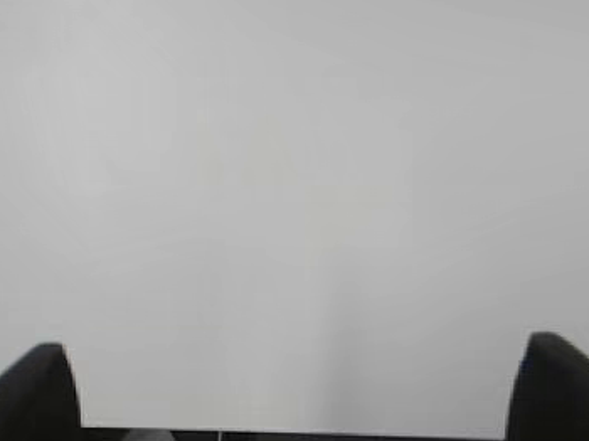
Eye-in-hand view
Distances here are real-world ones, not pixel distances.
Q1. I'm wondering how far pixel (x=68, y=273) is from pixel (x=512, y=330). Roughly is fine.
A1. 0.15 metres.

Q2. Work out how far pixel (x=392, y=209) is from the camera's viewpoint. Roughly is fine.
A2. 0.28 metres.

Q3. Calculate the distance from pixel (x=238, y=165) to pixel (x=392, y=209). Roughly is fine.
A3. 0.05 metres.

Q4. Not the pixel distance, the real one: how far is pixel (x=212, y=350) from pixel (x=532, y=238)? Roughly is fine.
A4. 0.12 metres.

